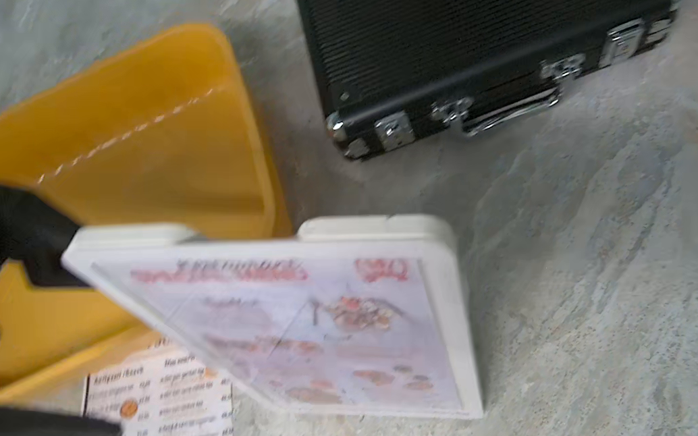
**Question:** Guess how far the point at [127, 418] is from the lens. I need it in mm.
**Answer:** 406 mm.

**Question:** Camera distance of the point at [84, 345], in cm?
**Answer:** 44.1 cm.

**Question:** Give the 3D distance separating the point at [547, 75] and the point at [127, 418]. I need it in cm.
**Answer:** 43.9 cm.

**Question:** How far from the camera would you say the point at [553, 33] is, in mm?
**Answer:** 338 mm.

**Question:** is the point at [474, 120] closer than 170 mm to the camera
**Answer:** Nope.

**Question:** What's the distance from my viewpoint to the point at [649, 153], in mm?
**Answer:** 343 mm.

